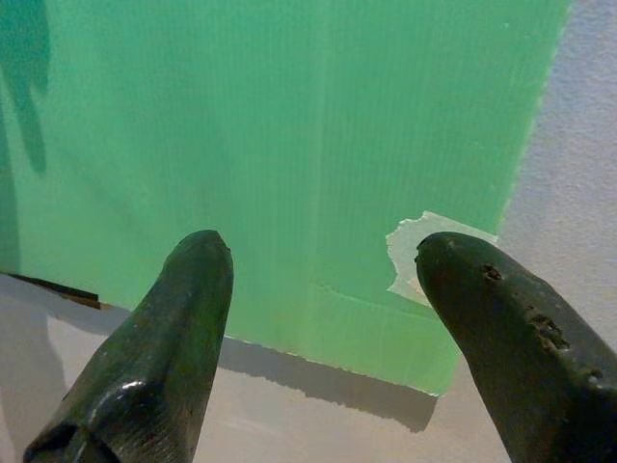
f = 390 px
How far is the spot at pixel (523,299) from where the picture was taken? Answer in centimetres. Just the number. 6.7
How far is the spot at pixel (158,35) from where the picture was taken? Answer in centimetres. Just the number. 16.8
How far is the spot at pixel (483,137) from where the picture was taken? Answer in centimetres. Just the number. 14.2
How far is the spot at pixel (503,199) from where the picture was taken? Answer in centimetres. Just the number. 15.0
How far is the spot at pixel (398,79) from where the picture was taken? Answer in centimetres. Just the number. 14.3
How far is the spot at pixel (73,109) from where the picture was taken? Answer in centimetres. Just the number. 20.1
